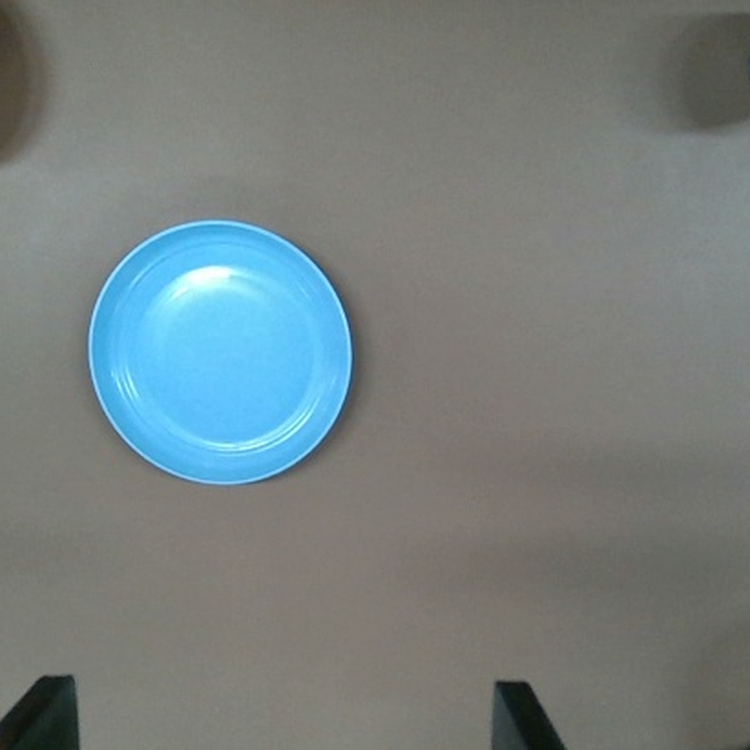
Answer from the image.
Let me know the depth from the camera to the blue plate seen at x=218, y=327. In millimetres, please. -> It's 544 millimetres away.
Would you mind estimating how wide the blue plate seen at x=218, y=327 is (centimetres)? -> Roughly 19.8 centimetres.
